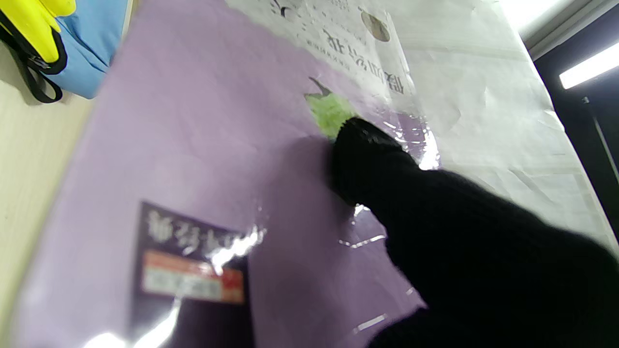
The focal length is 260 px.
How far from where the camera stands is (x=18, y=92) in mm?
261

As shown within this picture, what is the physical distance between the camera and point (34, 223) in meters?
0.27

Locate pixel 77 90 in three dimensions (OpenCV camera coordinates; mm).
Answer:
(-275, -104, 324)

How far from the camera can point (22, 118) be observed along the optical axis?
264 mm

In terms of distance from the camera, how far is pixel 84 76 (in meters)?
0.32

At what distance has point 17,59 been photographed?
0.26m

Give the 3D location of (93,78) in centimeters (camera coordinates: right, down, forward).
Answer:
(-26.6, -12.3, 33.7)

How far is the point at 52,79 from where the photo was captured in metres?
0.29

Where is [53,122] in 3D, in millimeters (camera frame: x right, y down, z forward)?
(-289, -61, 306)

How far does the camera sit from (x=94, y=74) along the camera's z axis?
33.8 cm

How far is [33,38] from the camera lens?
24.8cm

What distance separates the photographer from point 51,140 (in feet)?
0.99
